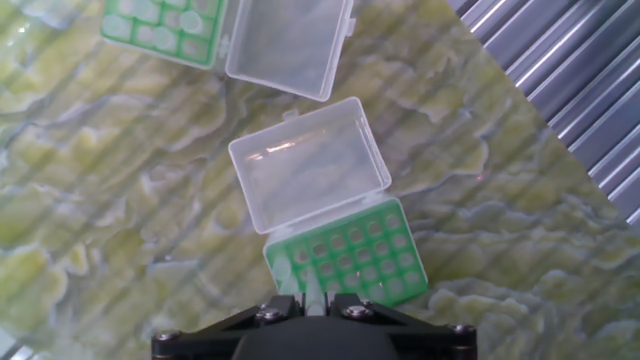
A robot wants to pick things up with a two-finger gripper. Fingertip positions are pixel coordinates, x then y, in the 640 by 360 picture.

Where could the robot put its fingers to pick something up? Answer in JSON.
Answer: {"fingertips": [[286, 110], [299, 143]]}

